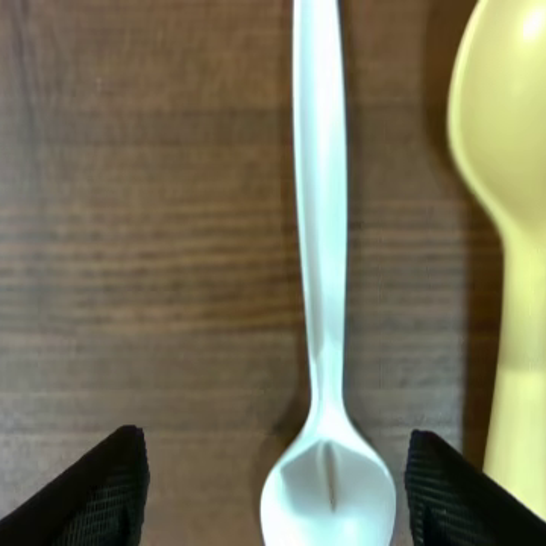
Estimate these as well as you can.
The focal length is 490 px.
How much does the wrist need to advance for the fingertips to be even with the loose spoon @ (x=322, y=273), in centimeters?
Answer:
3.5
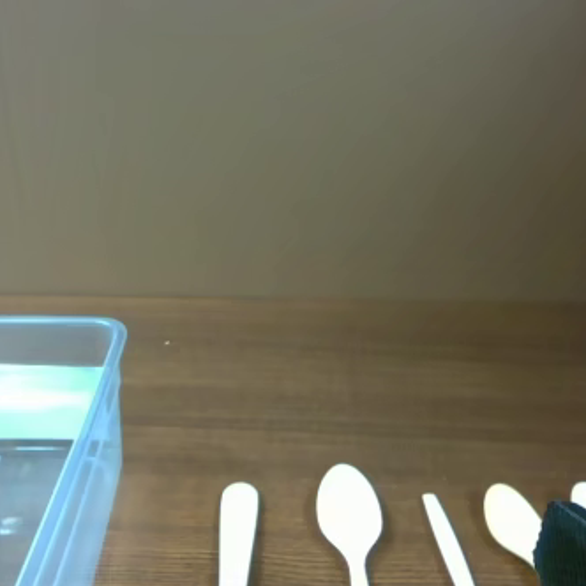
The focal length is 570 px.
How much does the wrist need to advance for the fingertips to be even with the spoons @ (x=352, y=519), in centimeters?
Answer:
18.6
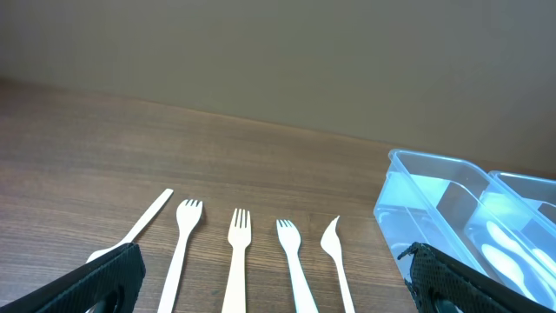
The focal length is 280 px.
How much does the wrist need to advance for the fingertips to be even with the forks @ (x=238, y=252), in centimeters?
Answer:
15.6
